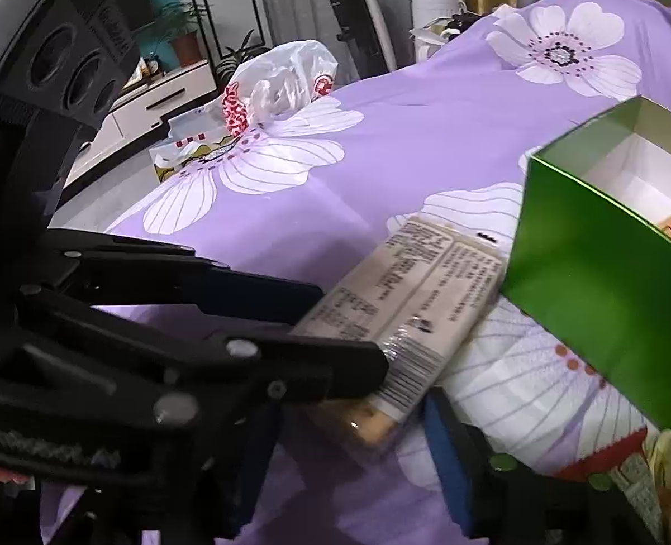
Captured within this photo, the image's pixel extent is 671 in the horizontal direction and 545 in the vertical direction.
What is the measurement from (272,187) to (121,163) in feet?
6.173

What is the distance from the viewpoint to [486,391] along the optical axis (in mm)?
112

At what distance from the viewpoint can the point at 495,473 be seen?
0.062m

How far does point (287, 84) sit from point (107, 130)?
1437 millimetres

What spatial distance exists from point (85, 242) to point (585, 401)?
0.209m

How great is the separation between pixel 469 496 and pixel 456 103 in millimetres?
315

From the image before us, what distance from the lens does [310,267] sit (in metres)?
0.166

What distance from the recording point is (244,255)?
0.180 m

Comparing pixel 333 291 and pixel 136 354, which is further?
pixel 333 291

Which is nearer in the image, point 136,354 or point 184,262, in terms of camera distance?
point 136,354

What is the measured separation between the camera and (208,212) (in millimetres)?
215

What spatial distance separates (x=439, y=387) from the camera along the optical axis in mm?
105

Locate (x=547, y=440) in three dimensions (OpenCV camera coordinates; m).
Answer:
(0.075, 0.058, 0.094)

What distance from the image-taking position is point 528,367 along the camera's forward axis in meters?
0.115

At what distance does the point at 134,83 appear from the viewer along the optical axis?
4.659 feet

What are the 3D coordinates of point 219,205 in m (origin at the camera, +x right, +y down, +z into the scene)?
(-0.078, -0.046, 0.219)

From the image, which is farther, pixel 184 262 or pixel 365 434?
pixel 184 262

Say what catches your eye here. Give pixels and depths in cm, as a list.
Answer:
- crumpled white plastic bag [281,85]: 60.0 cm
- white cabinet [152,108]: 151.6 cm
